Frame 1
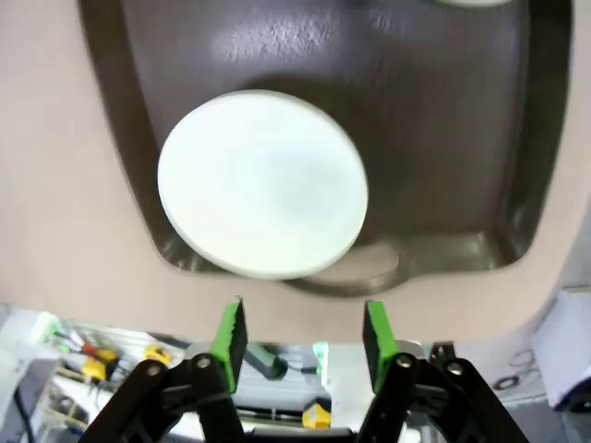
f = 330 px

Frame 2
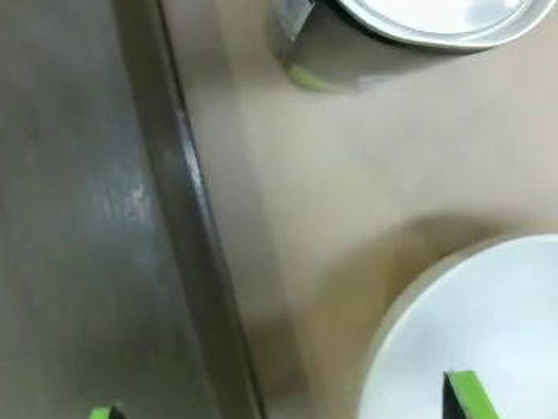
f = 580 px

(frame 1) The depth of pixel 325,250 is 19 centimetres.
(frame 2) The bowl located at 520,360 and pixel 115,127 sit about 18 centimetres from each other.
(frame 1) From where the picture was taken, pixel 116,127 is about 19 centimetres away.
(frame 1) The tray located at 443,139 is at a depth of 19 centimetres.
